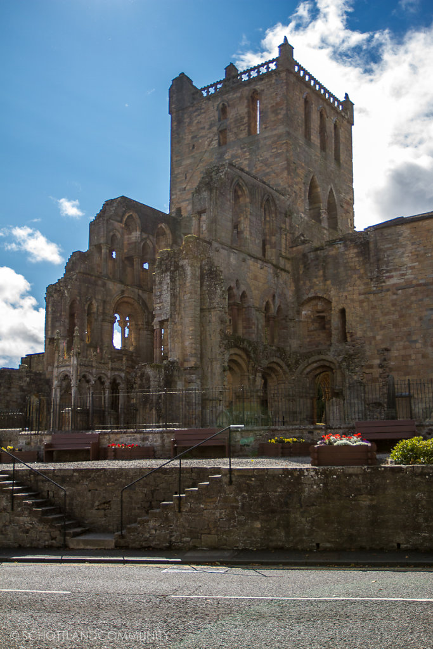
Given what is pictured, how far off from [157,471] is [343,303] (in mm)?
16917

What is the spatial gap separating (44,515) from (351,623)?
782 centimetres

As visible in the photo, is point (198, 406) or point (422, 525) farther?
point (198, 406)

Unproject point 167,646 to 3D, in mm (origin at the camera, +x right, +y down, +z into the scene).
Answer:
(-485, 3155, 6418)

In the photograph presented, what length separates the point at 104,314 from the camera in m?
31.0

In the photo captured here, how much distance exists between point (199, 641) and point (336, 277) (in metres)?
23.3

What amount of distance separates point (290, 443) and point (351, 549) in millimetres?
5583

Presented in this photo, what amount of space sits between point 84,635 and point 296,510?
527cm

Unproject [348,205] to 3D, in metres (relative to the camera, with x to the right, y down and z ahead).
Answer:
(7.88, -7.11, 39.12)

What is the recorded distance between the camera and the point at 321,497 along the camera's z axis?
1122 centimetres

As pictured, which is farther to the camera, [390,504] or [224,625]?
[390,504]

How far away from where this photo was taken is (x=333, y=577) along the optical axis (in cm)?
912

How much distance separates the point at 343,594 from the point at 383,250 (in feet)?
68.7

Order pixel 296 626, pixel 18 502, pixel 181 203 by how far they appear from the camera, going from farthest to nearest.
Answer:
pixel 181 203
pixel 18 502
pixel 296 626

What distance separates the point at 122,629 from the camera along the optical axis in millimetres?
6898

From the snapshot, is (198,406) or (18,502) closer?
(18,502)

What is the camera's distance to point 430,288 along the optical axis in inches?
1015

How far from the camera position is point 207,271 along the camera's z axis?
81.1 ft

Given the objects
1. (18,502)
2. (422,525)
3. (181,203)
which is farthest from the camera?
(181,203)

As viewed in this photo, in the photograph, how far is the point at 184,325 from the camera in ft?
79.0

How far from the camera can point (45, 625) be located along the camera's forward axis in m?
7.13

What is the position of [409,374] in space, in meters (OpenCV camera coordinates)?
(7.51, 1.94, 25.48)

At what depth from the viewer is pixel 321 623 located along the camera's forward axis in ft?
22.5
